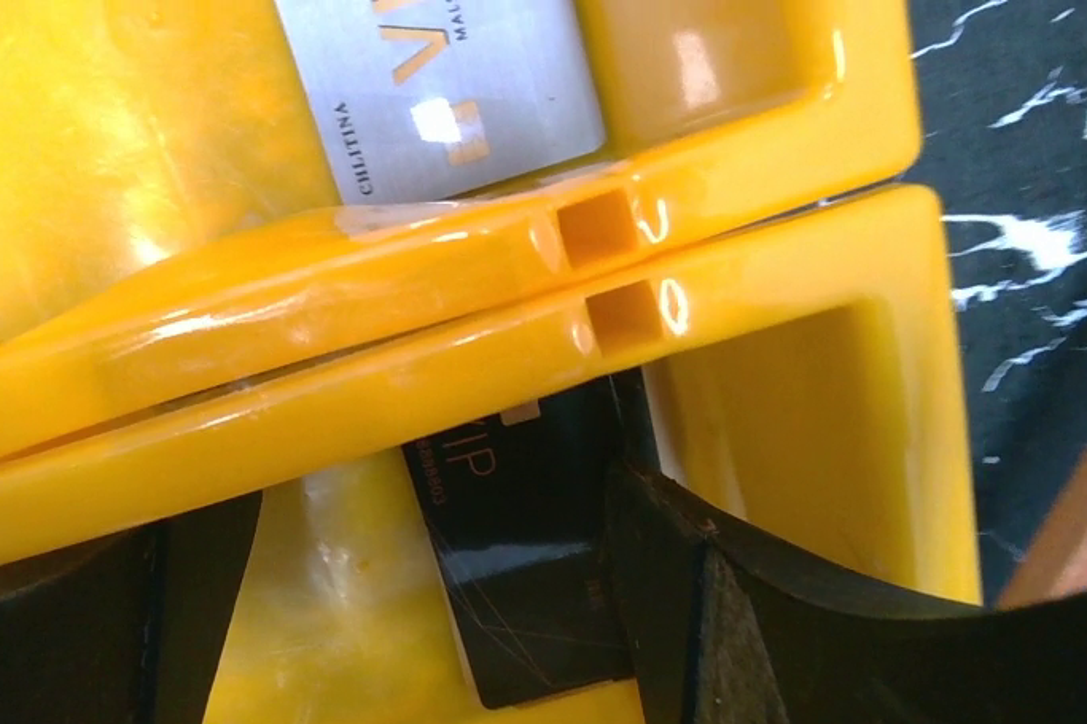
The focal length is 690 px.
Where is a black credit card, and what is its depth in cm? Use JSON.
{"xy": [510, 597], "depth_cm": 15.1}
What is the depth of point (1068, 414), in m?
0.16
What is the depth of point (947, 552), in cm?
8.8
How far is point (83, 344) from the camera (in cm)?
7.3
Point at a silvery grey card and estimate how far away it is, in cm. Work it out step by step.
Position in the image: (448, 78)
Endpoints: (309, 102), (597, 102)
Size in pixels = 597 - 309 = 288 px
Physical size ≈ 5.7 cm
Distance = focal length × physical size / size in pixels = 690 × 5.7 / 288 = 13.7 cm
